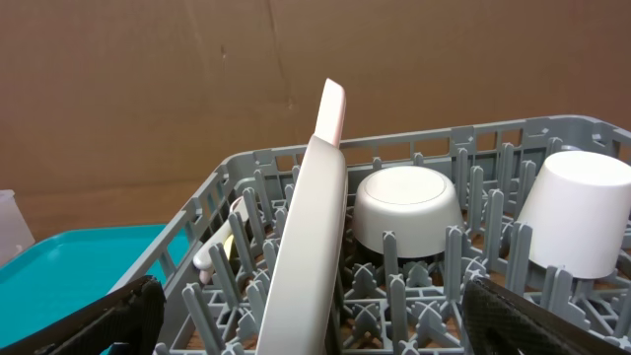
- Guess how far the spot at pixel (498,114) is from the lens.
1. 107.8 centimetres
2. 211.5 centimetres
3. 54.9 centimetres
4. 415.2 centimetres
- 3
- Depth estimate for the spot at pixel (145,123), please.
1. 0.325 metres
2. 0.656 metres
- 2
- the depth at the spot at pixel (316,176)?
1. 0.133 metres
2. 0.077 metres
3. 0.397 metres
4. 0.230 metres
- 1
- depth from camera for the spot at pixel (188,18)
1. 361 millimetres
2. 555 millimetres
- 2
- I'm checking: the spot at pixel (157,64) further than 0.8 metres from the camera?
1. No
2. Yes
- 1
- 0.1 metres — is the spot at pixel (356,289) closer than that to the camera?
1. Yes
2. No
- 2
